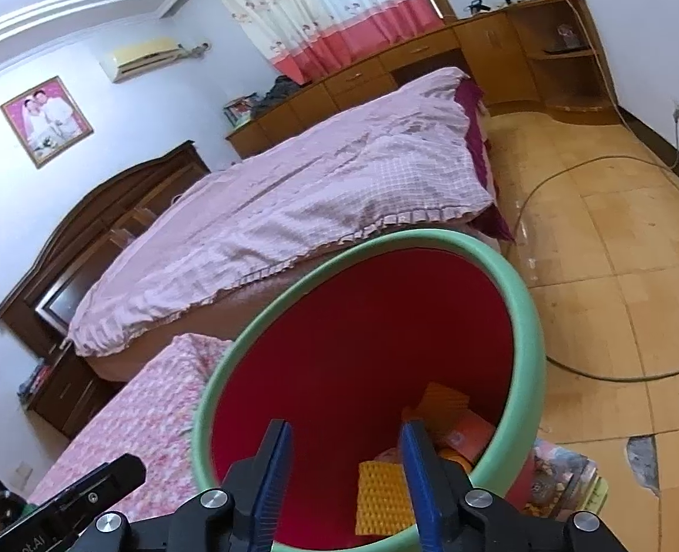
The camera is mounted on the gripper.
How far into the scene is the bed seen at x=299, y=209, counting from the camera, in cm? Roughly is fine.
76 cm
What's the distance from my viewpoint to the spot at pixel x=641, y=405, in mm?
524 mm
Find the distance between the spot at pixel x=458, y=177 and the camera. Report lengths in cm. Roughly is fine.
59 cm
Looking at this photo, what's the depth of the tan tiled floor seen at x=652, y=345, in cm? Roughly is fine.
60 cm
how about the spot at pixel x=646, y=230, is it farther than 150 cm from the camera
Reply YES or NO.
NO
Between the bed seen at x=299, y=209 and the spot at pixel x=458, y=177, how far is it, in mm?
336 mm
